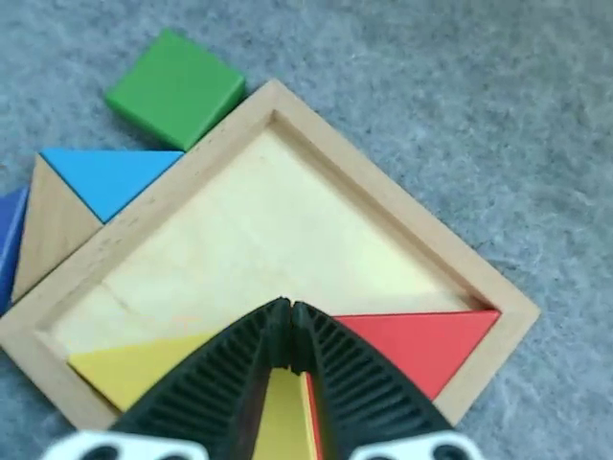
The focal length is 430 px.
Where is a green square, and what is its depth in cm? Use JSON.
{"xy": [173, 88], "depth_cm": 14.6}
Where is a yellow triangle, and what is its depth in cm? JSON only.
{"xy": [135, 368], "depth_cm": 12.4}
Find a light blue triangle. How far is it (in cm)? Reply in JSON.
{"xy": [110, 176], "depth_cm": 13.8}
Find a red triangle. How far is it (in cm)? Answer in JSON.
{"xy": [417, 346], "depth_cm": 13.1}
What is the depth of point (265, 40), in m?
0.164
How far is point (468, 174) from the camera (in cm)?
15.6
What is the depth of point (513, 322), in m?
0.136
